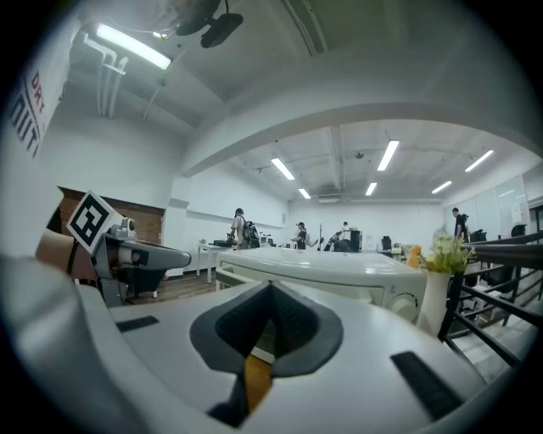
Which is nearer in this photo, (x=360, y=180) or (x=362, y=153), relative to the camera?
(x=362, y=153)

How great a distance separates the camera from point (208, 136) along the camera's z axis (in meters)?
1.807

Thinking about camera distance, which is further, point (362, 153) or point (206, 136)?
point (362, 153)

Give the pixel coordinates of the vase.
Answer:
(436, 288)

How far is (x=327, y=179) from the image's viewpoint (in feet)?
15.481

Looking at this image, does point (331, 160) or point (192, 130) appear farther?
point (331, 160)

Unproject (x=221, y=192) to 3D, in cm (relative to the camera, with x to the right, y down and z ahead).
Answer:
(-139.9, -67.9, 329.2)

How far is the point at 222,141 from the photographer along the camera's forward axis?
155.9 centimetres

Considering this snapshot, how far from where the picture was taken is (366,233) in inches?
183.23

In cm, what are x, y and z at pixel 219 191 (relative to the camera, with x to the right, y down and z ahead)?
(-144.1, -68.9, 321.7)

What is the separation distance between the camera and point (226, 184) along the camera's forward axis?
3405 mm

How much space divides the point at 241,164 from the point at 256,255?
3.842 metres

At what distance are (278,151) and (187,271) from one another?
3.848 meters

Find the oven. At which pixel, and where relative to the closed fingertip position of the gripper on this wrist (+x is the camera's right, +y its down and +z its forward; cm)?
(338, 272), offset (10.8, 3.2, 7.0)

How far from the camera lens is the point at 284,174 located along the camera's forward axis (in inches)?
140.07

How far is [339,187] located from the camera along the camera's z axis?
5113mm

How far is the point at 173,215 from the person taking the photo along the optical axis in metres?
2.241

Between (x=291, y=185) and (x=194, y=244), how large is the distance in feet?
13.230

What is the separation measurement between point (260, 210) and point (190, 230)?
2500mm
